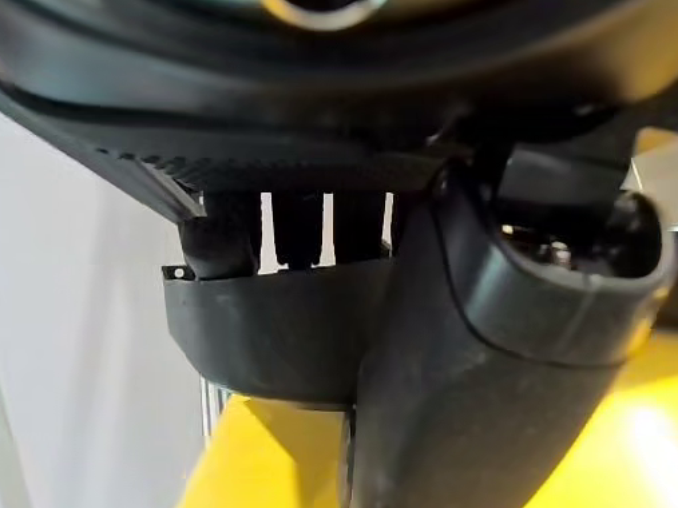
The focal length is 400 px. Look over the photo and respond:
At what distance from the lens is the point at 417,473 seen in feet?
0.246

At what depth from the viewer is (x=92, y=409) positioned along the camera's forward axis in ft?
2.310

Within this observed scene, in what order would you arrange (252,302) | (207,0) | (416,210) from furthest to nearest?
(252,302), (416,210), (207,0)

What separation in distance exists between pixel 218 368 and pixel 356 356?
0.117ft

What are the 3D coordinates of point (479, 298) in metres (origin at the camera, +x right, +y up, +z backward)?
(0.020, -0.006, -0.057)

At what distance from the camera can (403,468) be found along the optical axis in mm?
75

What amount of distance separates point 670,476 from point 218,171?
0.147 metres

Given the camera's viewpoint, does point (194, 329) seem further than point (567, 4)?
Yes

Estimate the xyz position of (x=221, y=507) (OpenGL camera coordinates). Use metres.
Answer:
(-0.033, -0.072, -0.114)

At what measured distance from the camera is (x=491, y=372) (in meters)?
0.061

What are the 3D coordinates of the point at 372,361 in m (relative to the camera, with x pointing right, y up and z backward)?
(0.007, -0.021, -0.078)

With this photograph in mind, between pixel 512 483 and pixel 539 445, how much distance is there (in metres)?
0.011

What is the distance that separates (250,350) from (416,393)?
0.145 ft

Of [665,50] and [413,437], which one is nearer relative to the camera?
[665,50]

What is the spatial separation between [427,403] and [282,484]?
0.070 meters

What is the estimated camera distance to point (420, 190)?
0.248 ft

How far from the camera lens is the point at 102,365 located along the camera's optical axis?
70.2 cm

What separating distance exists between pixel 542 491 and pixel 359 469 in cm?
6.1

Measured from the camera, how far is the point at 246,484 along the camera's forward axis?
0.117 metres

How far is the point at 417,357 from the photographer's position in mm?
67

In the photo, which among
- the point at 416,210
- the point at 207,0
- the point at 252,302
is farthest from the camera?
the point at 252,302

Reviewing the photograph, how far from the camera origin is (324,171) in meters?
0.078
